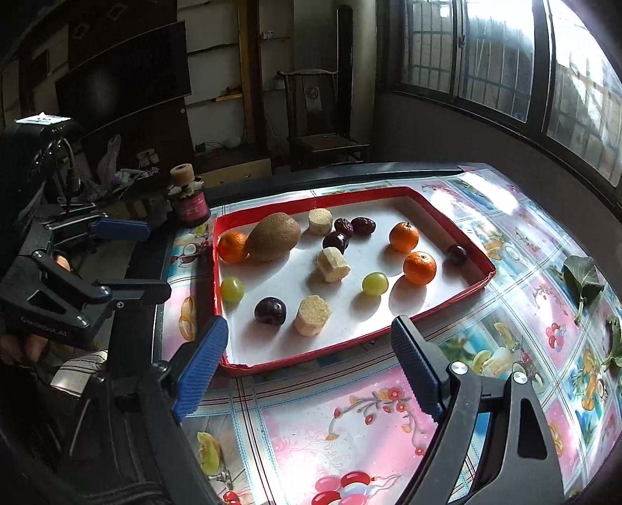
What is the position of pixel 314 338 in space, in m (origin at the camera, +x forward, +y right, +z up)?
(0.198, 0.005, -0.071)

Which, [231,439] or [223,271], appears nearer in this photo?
[231,439]

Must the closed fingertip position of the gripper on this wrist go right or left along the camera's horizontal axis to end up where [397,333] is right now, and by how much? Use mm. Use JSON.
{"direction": "right", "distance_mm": 41}

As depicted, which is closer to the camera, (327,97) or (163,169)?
(327,97)

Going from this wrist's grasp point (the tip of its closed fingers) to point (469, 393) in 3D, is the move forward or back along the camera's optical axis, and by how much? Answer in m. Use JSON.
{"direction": "back", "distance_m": 0.074}

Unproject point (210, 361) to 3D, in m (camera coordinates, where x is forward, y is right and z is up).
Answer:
(0.089, -0.041, -0.045)

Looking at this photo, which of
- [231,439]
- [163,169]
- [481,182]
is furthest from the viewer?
[163,169]

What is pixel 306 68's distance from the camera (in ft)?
4.748

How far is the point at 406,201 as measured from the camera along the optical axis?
34.5 cm

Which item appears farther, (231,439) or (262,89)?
(262,89)

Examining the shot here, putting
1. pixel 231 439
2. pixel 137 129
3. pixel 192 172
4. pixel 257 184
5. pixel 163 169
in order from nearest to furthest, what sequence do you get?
pixel 231 439
pixel 192 172
pixel 257 184
pixel 137 129
pixel 163 169

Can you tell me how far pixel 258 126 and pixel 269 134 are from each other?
0.426ft

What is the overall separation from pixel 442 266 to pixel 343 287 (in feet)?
0.425

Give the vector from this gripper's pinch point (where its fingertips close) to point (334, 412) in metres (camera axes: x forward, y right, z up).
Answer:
(0.023, 0.019, -0.082)

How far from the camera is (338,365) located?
0.597 feet

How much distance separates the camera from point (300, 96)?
1.389 meters

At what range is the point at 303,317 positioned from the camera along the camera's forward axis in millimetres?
188

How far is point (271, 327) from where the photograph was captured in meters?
0.206

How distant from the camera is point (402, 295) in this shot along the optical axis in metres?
0.229

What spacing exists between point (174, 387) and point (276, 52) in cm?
211.6

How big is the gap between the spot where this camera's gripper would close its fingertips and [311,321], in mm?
59

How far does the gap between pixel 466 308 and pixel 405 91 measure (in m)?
1.974

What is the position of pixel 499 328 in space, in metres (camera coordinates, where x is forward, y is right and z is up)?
(0.190, 0.208, -0.078)

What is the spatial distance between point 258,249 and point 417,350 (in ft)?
0.630

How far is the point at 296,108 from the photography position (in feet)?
4.727

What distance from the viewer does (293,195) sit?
38.0 cm

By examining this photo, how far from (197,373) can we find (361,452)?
0.137m
